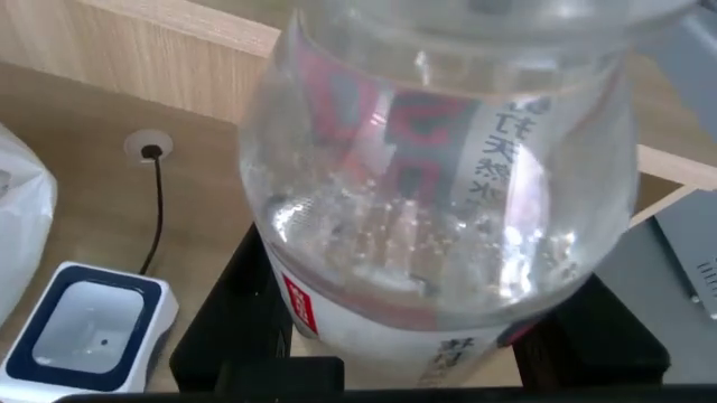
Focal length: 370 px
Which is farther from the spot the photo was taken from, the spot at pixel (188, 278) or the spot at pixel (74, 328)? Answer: the spot at pixel (188, 278)
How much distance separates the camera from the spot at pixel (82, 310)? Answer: 300 millimeters
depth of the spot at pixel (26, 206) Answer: 346 millimeters
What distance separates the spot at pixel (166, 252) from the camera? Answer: 413 millimeters
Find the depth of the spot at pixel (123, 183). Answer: 446 millimeters
